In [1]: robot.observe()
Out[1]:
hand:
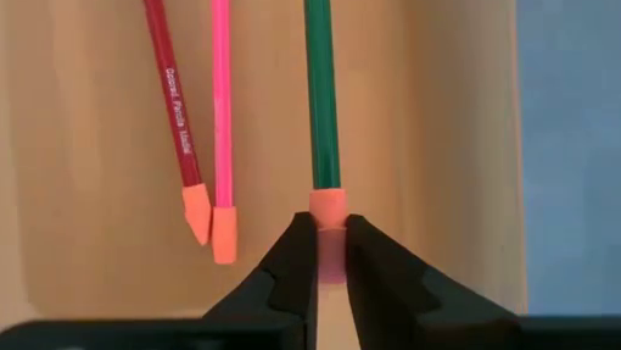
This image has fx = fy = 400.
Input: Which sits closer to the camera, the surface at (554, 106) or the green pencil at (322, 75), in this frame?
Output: The green pencil at (322, 75).
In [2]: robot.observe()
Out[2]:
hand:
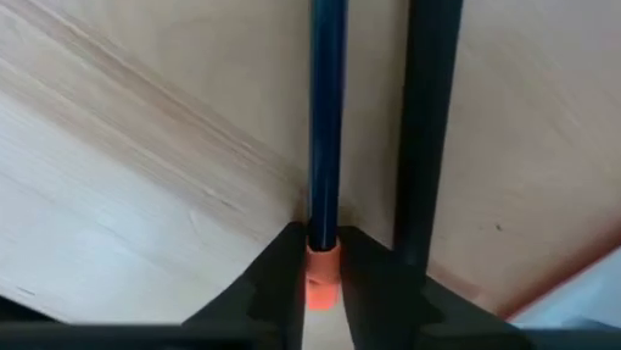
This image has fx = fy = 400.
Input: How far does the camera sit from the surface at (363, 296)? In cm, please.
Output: 8.5 cm.
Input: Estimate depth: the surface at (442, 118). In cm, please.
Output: 9.5 cm.
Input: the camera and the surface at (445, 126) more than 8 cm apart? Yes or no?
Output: Yes.
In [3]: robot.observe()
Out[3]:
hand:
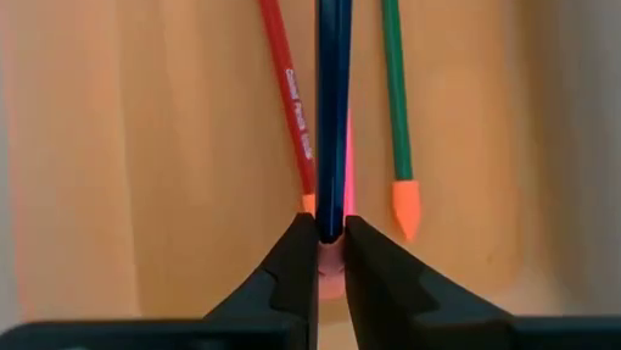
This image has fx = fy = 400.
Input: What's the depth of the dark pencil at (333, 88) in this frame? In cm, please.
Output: 8.8 cm.
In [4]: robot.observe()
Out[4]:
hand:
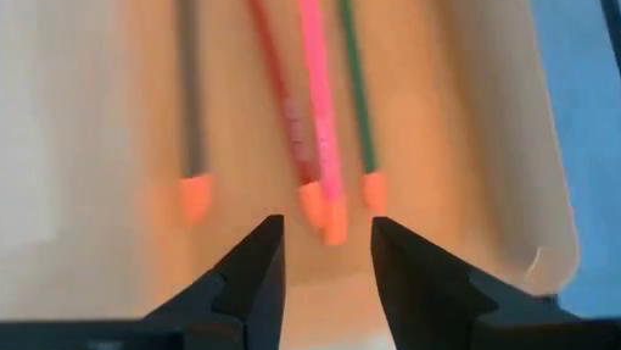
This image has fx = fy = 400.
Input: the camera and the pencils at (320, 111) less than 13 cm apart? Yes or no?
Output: No.
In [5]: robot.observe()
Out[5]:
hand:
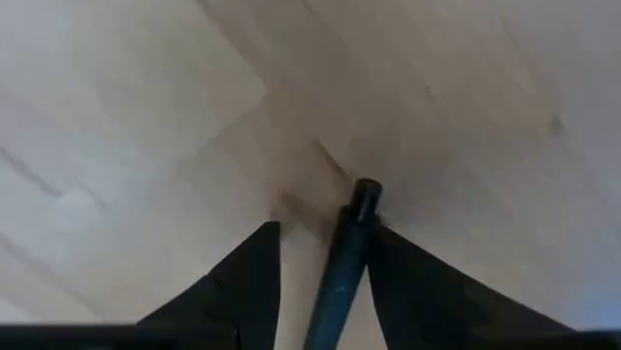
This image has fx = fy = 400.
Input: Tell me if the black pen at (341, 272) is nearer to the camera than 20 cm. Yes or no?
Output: Yes.
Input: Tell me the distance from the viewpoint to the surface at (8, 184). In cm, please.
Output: 11.2 cm.
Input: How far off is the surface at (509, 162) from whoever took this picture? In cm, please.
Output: 10.2 cm.
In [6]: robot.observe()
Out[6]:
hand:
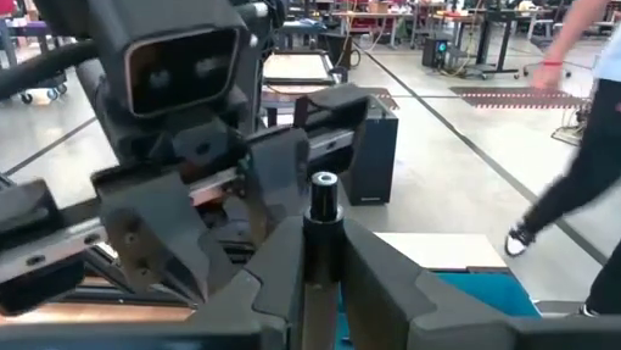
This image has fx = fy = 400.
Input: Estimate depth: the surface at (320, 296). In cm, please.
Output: 10.7 cm.
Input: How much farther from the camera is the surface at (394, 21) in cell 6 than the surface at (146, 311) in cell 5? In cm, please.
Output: 546.9 cm.
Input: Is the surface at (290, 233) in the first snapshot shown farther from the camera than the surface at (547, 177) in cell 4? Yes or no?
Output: No.
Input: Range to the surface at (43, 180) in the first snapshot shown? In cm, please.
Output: 15.6 cm.
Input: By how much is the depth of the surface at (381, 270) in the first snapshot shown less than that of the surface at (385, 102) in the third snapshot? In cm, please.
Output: 9.6 cm.
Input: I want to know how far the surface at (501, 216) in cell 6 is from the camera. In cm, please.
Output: 240.6 cm.
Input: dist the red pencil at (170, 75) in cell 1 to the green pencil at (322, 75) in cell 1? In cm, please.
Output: 8.7 cm.
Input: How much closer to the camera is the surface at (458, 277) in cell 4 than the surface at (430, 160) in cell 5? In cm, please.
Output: 2.9 cm.
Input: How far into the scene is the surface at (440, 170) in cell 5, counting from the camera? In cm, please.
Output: 10.4 cm.
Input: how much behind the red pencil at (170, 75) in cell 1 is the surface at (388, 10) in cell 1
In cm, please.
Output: 2.7 cm.
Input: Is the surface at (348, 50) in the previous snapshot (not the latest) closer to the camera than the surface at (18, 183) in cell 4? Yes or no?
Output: Yes.
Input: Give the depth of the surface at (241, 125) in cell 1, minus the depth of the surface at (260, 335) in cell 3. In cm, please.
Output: 14.1 cm.
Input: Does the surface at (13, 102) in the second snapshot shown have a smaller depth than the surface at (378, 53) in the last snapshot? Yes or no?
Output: Yes.
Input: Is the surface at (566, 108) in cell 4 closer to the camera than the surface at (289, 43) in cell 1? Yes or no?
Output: No.
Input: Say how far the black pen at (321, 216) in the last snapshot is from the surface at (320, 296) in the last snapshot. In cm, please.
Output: 2.4 cm.
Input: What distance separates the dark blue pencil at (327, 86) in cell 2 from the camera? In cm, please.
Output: 8.7 cm.
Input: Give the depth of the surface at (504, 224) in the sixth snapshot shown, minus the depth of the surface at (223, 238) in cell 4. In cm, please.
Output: 211.1 cm.
